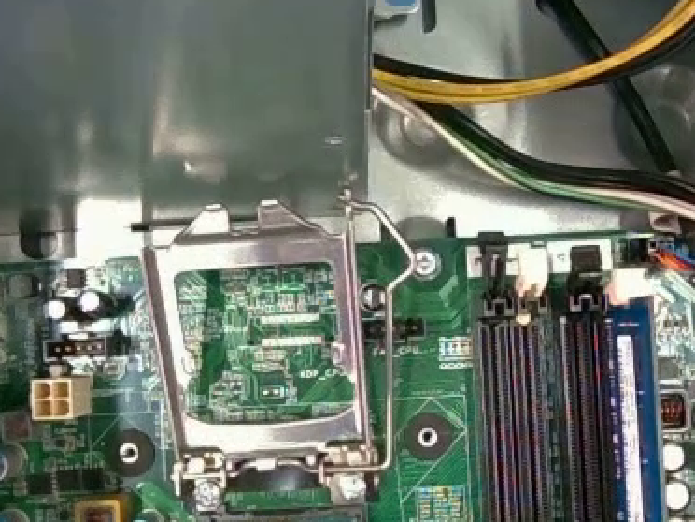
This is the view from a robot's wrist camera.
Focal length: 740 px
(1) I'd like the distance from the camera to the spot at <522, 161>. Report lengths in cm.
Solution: 18.2 centimeters.
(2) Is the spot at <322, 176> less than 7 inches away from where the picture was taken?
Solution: Yes.
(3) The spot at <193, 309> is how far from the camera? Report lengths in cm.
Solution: 18.8 centimeters.
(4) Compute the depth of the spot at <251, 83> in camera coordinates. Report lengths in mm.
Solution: 94 millimeters.
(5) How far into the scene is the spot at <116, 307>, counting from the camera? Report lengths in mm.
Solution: 188 millimeters.
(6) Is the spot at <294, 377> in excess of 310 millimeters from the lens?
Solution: No.
